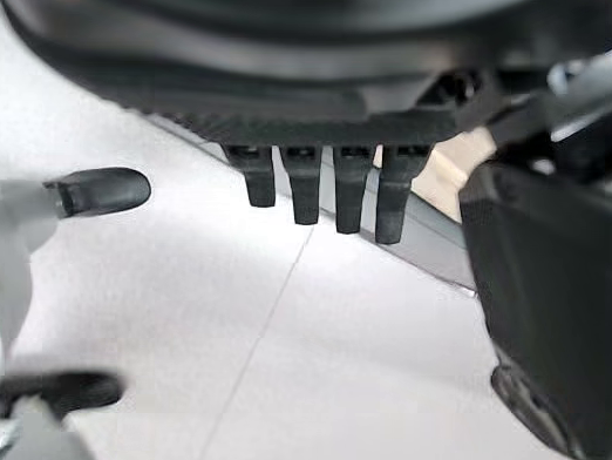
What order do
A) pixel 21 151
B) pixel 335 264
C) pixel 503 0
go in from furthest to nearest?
pixel 335 264, pixel 21 151, pixel 503 0

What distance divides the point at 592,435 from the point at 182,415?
2.226ft

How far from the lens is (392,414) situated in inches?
31.73

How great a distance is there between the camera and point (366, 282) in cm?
72.8

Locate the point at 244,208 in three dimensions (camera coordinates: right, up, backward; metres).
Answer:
(-0.103, 0.037, -0.619)

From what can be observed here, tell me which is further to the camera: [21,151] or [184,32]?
[21,151]

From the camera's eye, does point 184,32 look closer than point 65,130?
Yes

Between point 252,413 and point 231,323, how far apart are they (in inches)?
7.47

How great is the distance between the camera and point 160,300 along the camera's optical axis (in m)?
0.586

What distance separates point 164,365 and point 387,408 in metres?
0.505

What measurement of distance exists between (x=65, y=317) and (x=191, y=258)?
19.4cm

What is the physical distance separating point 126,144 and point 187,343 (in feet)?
1.068

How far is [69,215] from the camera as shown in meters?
0.513

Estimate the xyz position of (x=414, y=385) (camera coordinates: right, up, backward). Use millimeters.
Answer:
(261, -371, -824)

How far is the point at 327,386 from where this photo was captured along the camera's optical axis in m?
0.722

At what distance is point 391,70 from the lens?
2.01 inches

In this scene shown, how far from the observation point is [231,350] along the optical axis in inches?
25.17

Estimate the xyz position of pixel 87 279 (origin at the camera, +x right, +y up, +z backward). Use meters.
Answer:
(-0.321, -0.074, -0.544)

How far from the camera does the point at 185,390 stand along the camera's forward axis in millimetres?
617

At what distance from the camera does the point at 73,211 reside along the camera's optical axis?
51.3 centimetres

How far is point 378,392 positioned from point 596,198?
2.701 feet

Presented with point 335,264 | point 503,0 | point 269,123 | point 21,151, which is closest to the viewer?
point 503,0

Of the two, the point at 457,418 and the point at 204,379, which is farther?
the point at 457,418
